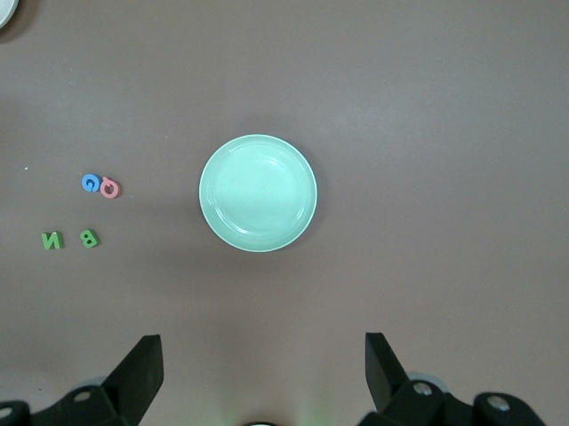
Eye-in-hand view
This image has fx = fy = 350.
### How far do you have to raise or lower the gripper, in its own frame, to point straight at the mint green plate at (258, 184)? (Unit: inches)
Up: 2.4 inches.

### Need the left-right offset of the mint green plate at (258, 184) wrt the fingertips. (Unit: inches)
Left: 1.3 inches.

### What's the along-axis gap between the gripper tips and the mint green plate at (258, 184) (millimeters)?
442 millimeters.

